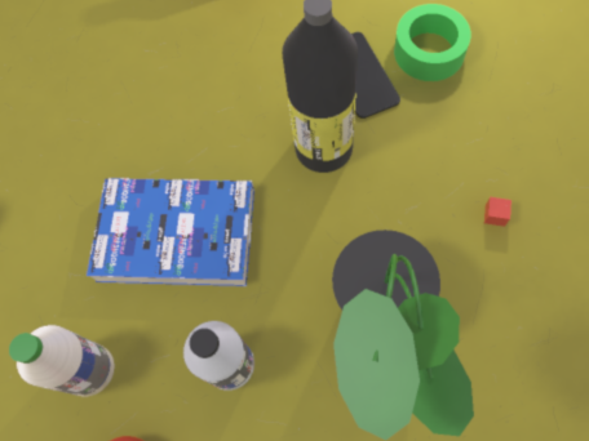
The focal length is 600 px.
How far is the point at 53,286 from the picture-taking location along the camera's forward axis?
850 millimetres

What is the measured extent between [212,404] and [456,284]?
0.360 meters

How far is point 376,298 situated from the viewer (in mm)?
412

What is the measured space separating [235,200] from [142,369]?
0.257 metres

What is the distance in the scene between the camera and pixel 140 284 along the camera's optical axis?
0.843m

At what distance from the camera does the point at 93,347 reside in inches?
29.52

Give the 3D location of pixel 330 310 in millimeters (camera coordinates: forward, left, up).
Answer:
(811, -48, -121)

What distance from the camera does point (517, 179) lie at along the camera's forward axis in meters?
0.862

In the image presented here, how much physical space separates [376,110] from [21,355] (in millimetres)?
582

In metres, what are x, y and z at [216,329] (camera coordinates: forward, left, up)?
(0.674, 0.087, -0.122)

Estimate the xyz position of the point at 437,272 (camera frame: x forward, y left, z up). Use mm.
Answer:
(703, -169, -62)

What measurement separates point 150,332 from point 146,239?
126 mm

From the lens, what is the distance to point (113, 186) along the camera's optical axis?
0.865 meters

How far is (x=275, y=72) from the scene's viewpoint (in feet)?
3.139

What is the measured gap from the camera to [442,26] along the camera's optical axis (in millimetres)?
941

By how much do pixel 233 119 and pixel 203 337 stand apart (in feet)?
1.323

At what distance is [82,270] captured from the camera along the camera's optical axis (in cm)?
85.6
